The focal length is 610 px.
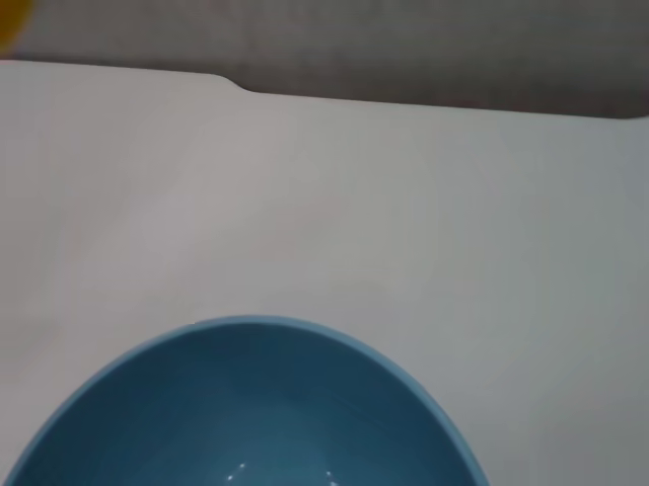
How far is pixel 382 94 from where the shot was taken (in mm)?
578

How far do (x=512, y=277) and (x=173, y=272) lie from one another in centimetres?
22.0

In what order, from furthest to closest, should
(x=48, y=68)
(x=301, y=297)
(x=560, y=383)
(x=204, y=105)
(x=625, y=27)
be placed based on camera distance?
(x=48, y=68) → (x=204, y=105) → (x=625, y=27) → (x=301, y=297) → (x=560, y=383)

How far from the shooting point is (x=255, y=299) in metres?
0.388

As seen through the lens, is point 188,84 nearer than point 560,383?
No

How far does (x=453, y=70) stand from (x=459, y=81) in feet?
0.040

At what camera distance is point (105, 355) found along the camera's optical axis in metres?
0.371

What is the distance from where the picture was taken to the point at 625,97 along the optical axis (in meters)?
0.502

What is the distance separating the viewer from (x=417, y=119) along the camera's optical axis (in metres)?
0.508

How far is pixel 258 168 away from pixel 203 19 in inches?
7.41

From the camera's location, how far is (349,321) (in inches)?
14.32

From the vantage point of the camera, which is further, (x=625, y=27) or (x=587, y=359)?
(x=625, y=27)

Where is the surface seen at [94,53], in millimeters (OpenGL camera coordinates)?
(-253, 205, -663)

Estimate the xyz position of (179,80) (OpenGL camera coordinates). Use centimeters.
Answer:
(-15.0, 16.3, -61.2)

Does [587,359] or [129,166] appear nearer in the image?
[587,359]

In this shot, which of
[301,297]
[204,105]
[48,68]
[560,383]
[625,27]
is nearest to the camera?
[560,383]

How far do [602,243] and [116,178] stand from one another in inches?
14.56

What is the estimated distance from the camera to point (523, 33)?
19.34 inches

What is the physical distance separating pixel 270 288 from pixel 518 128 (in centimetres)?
23.7

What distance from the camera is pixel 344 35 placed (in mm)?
546

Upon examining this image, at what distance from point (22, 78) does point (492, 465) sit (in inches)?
24.39

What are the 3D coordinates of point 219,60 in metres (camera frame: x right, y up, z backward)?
(-0.111, 0.184, -0.614)

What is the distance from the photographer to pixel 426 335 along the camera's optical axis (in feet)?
1.143
